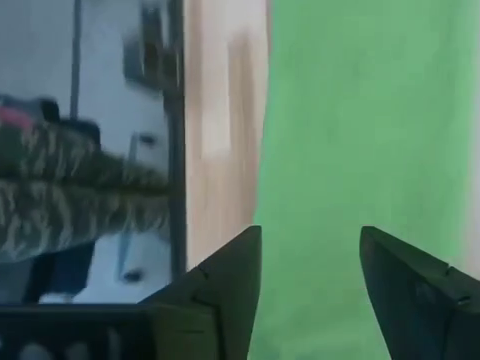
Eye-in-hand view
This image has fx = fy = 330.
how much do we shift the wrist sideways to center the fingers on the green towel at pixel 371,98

right 5.9 cm

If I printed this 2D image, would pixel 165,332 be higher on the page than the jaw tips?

no

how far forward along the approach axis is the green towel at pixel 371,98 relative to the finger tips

16.1 cm

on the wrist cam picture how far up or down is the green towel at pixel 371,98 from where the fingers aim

up 2.8 cm

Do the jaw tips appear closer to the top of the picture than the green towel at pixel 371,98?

no

